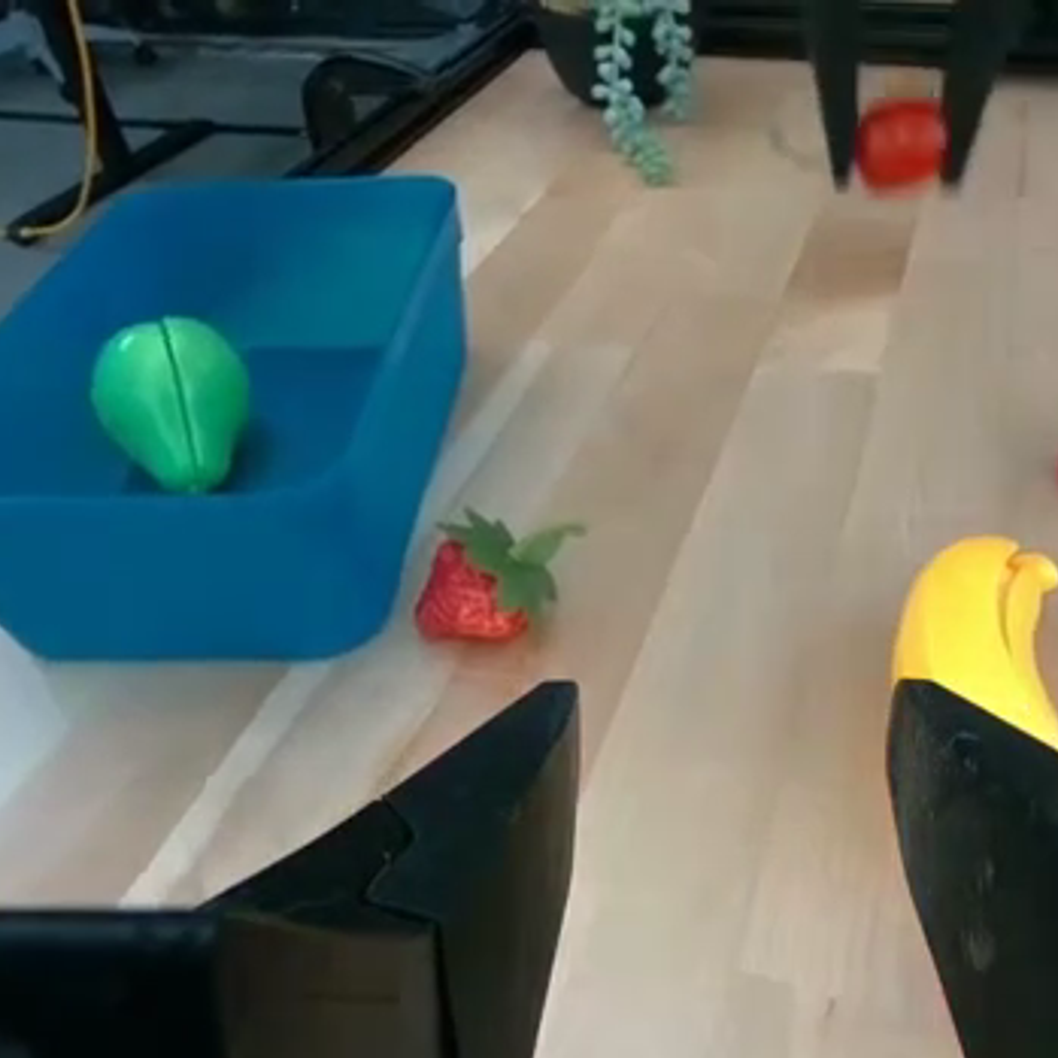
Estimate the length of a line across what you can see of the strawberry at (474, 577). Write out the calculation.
Actual size ~ 3.5 cm
Endpoints: (430, 571), (556, 589)
Apparent size = sqrt((556 - 430)**2 + (589 - 571)**2) = 127 px
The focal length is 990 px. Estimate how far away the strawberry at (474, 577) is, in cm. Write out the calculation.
Distance from the camera = focal length * actual size / apparent size = 990 * 3.5 / 127 = 27.3 cm
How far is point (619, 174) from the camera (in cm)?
51.8
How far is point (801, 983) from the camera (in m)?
0.201
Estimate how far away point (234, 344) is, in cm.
39.2
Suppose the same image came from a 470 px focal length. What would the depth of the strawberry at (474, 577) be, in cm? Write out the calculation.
Distance from the camera = focal length * actual size / apparent size = 470 * 3.5 / 127 = 13.0 cm
